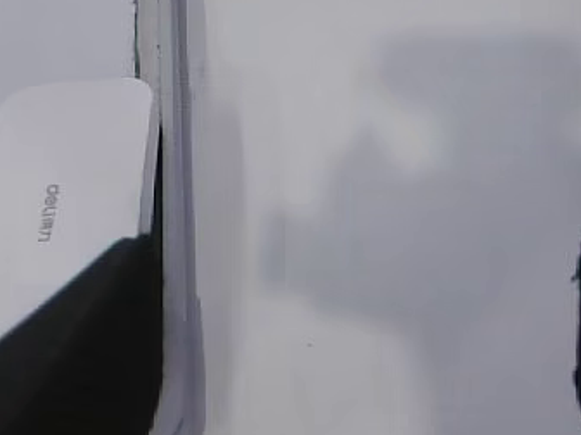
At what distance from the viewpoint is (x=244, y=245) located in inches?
13.52

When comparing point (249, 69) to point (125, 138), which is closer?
point (125, 138)

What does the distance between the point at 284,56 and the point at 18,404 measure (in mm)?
320

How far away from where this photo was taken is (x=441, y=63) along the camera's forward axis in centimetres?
37.9

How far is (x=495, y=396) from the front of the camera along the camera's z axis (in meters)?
0.31

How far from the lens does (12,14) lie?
409 millimetres

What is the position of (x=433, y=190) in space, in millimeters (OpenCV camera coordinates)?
(59, -11, 347)

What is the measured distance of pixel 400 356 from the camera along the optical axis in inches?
12.44

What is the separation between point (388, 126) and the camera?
1.197 feet

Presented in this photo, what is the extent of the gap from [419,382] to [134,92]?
0.513ft

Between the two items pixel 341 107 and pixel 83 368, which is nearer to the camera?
pixel 83 368

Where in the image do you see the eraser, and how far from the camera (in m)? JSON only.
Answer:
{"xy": [51, 209], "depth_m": 0.310}

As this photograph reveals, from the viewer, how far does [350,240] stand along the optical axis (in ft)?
1.12

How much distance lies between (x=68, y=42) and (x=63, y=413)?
1.082 ft

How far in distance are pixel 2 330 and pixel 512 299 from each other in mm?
178

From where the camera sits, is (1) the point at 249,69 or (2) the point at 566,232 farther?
(1) the point at 249,69

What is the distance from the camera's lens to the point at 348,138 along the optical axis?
1.194 feet

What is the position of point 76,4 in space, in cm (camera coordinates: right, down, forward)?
(-10.1, -10.2, 40.7)
